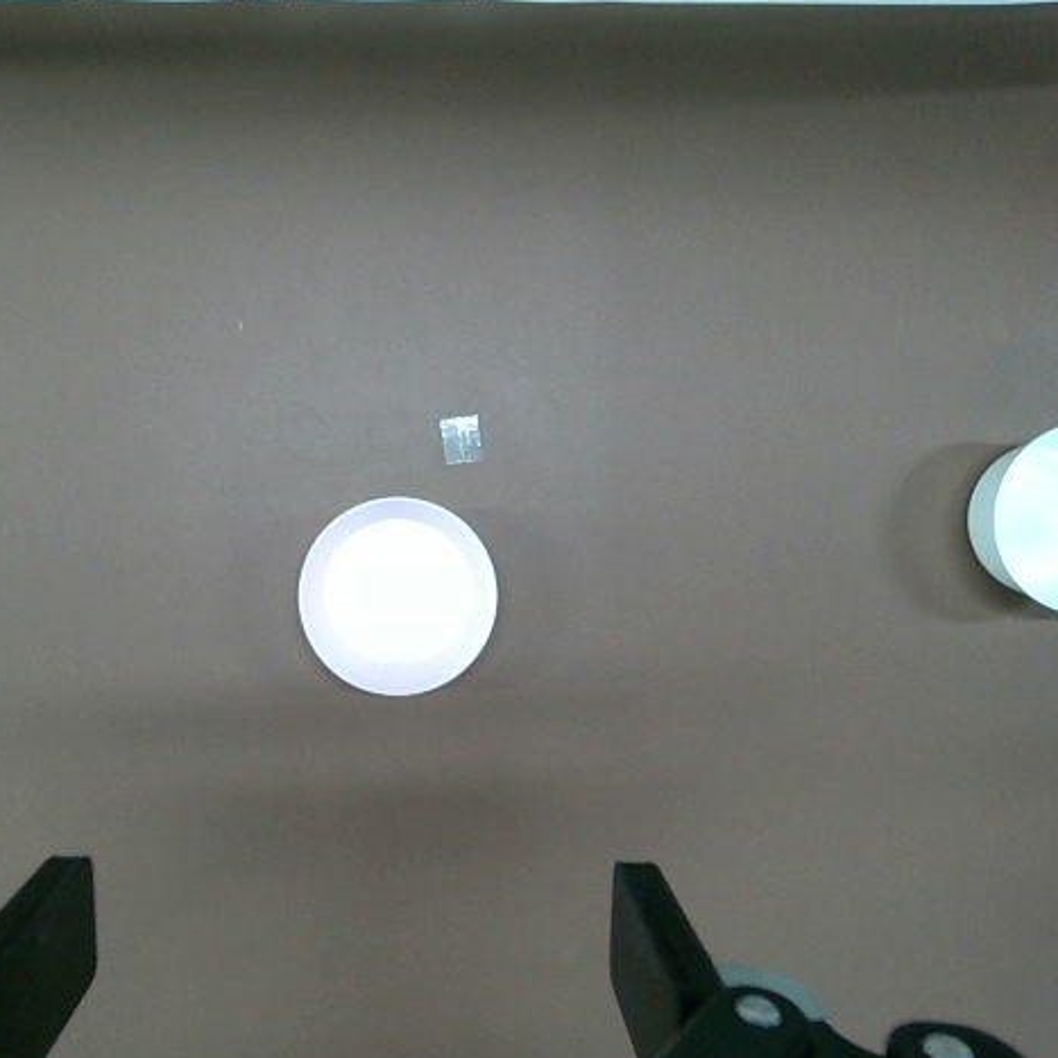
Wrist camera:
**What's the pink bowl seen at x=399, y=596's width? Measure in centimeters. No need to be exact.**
12 cm

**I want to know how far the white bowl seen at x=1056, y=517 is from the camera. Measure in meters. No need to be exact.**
0.56 m

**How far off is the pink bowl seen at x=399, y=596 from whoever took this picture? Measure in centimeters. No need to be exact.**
57 cm

